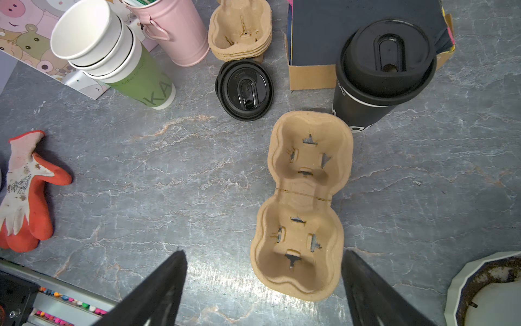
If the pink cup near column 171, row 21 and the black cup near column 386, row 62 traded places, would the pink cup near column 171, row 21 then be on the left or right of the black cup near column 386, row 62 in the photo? right
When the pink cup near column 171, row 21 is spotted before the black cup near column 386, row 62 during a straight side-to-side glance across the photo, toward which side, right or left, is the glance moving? right
